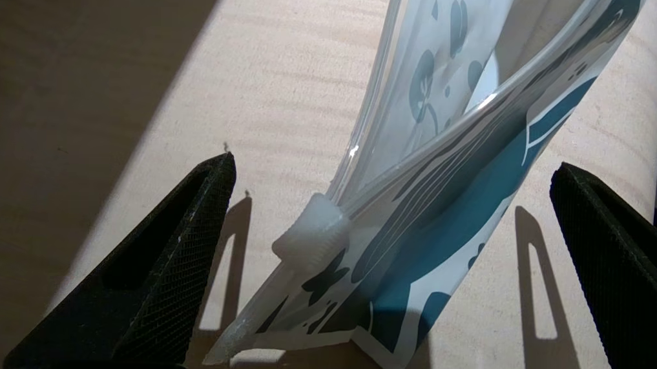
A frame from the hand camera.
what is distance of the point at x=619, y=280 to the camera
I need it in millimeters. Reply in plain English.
83mm.

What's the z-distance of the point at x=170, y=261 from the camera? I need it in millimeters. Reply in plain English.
Depth: 81mm.

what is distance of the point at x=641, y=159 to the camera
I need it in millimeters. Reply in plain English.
Around 161mm.

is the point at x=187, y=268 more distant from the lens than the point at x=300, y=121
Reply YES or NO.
NO

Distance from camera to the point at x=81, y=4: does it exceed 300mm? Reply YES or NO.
NO

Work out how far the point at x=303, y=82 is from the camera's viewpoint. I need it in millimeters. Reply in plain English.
Looks like 173mm.

